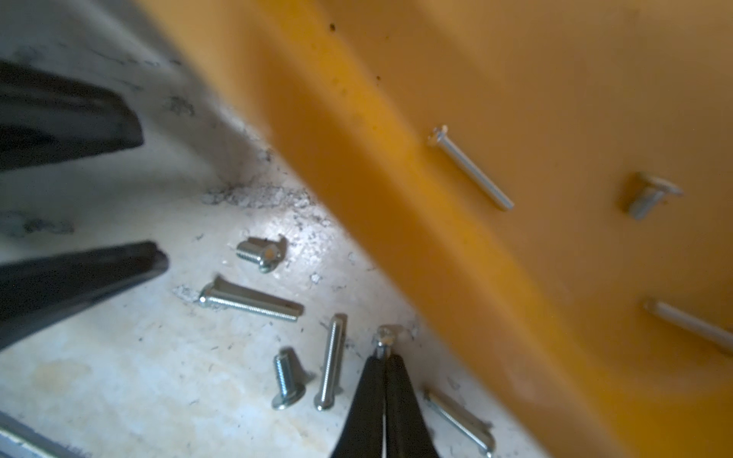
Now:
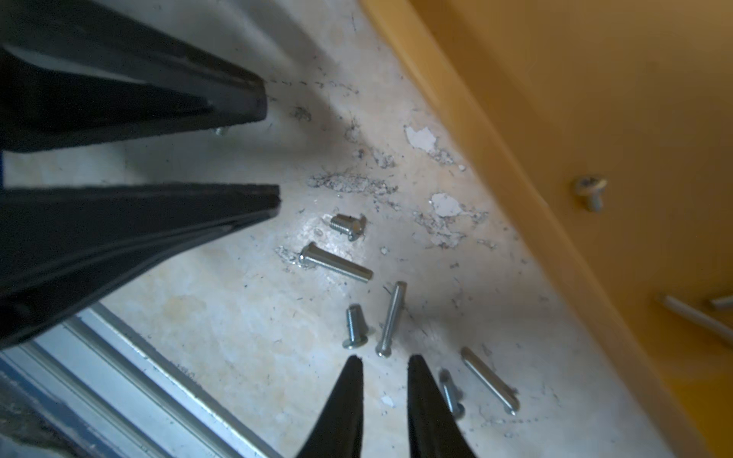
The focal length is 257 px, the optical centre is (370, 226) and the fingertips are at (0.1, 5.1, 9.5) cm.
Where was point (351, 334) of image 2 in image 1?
[282, 388]
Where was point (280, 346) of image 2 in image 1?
[197, 407]
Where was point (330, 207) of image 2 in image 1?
[237, 229]
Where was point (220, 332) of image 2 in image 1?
[117, 399]
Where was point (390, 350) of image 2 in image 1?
[333, 400]
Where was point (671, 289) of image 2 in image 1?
[665, 293]
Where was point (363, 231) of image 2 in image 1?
[284, 256]
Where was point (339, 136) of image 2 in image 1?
[236, 134]
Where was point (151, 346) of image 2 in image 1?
[27, 427]
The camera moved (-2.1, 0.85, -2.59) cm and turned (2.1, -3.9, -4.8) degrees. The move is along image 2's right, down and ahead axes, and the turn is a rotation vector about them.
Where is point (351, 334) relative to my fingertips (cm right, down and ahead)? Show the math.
In image 1: (282, 388)
Lens distortion: small
Without the rotation = (282, 388) rotated by (-2.1, 3.9, 4.8) degrees = (286, 390)
Parallax in x = 286 − 351 = -65 px
Pixels from centre = 286 − 370 = -84 px
Depth = (focal length × move right − pixels from centre × move ahead) / parallax = (257 × (-2.1) − (-84) × (-2.59)) / (-65) = (-539.7 − 217.56) / (-65) = -757.26 / (-65) = 11.7 cm
Right of the camera ≈ -0.9 cm
Down from the camera ≈ 4.6 cm
Offset = (right, down, depth) − fingertips = (-0.9, 4.6, 11.7) − (0.1, 5.1, 9.5) = (-1.0, -0.5, 2.2) cm
Would the fingertips close on that exact spot? no
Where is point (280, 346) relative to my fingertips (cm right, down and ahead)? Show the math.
In image 1: (197, 407)
Lens distortion: small
Without the rotation = (197, 407) rotated by (-2.1, 3.9, 4.8) degrees = (203, 399)
Parallax in x = 203 − 280 = -77 px
Pixels from centre = 203 − 370 = -167 px
Depth = (focal length × move right − pixels from centre × move ahead) / parallax = (257 × (-2.1) − (-167) × (-2.59)) / (-77) = (-539.7 − 432.53) / (-77) = -972.23 / (-77) = 12.6 cm
Right of the camera ≈ -4.4 cm
Down from the camera ≈ 5.5 cm
Offset = (right, down, depth) − fingertips = (-4.4, 5.5, 12.6) − (0.1, 5.1, 9.5) = (-4.5, 0.4, 3.1) cm
Would the fingertips close on that exact spot? no
